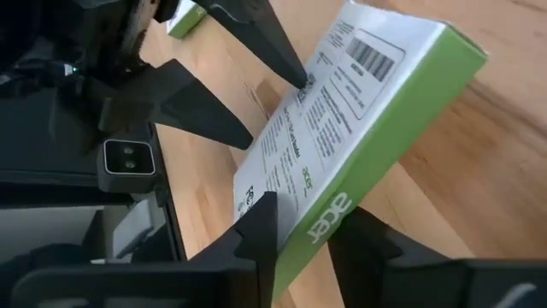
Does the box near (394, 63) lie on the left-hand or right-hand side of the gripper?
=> Confirmed: right.
